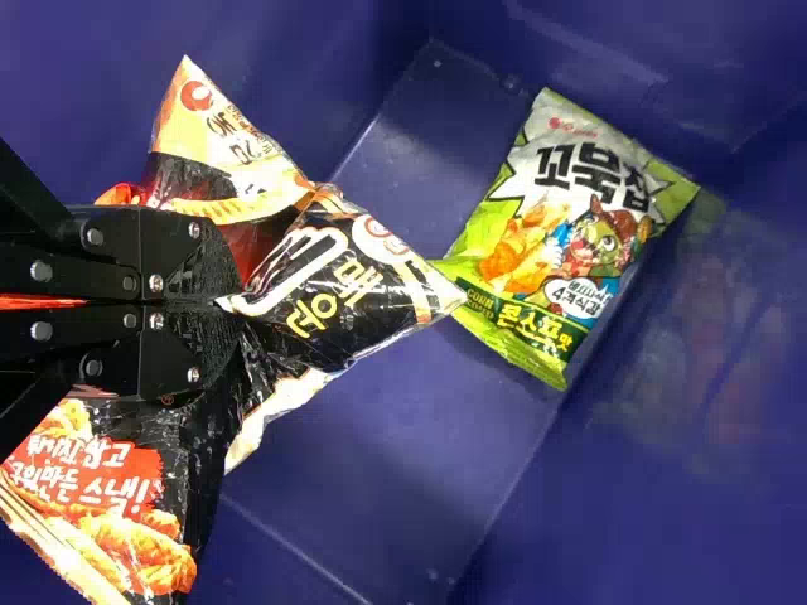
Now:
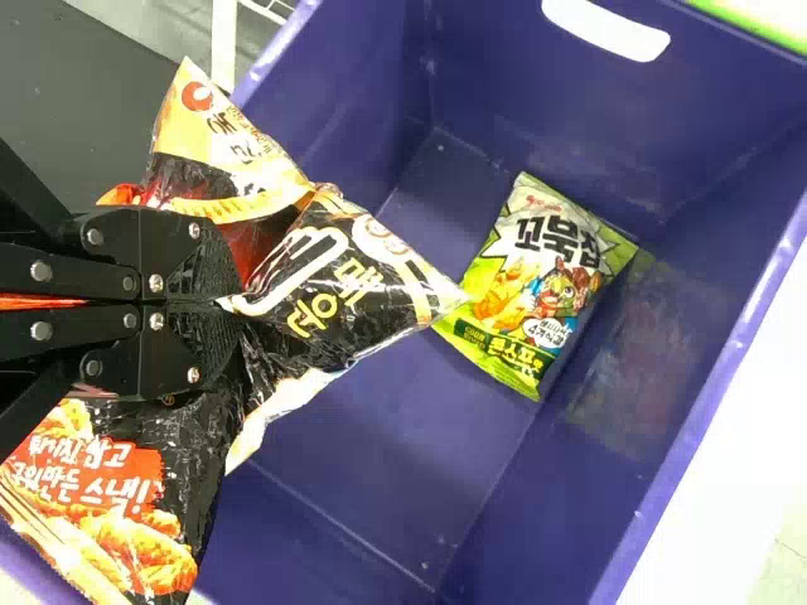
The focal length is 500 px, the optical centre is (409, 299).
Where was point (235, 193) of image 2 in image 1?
[234, 194]
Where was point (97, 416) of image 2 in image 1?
[96, 416]
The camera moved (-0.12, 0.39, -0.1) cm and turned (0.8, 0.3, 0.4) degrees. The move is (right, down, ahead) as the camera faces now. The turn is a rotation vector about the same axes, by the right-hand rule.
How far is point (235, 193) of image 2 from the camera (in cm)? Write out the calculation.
Match in image 1: (234, 194)
Lens distortion: small
Corrected for the turn = (234, 194) rotated by (-0.8, -0.3, -0.4) degrees = (231, 202)
Shift in y = 202 - 193 = 9 px, too small to triangulate
Estimated depth ≈ 18.7 cm
